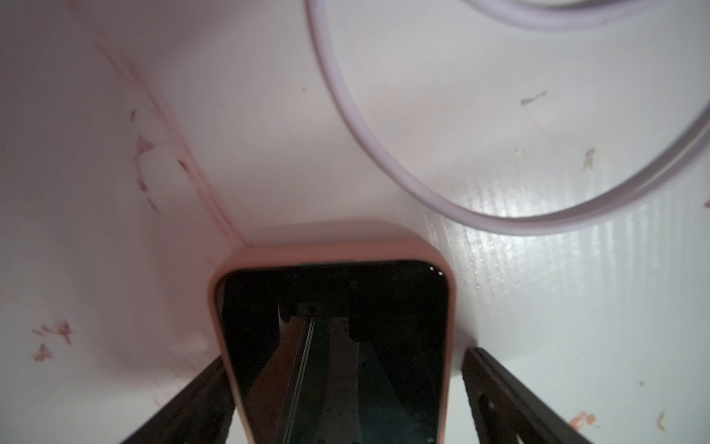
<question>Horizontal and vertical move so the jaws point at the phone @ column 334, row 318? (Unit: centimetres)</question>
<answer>0.6 centimeters to the left / 2.8 centimeters up</answer>
